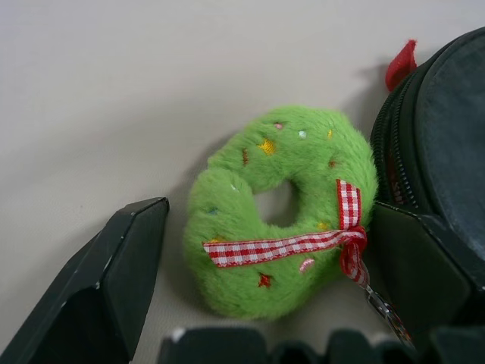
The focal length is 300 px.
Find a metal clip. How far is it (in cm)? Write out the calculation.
Pixel: (376, 301)
Endpoints: (366, 288), (412, 342)
Apparent span = √((412 − 366)² + (342 − 288)²) = 71 px
Real span ≈ 2.0 cm
Distance from the camera = focal length × real span ÷ apparent span = 300 × 2.0 ÷ 71 = 8.5 cm
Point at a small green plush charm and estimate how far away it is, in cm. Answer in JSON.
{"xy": [256, 269], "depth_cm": 8.3}
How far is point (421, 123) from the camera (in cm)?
10.1
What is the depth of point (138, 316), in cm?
7.3
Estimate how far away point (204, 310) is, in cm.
9.2
